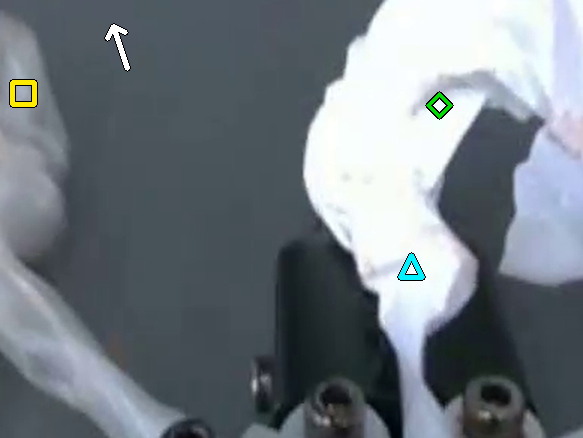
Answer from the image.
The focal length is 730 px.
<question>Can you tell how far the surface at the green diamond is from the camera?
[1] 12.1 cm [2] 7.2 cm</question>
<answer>1</answer>
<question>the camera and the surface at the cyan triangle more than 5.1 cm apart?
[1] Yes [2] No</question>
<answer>1</answer>
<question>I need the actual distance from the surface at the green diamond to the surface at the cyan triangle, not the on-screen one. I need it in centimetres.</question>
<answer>2.1 cm</answer>
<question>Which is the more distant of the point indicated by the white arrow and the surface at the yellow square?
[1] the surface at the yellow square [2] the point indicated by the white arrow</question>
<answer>2</answer>
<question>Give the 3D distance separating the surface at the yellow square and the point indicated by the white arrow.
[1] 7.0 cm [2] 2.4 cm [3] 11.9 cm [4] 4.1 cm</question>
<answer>4</answer>
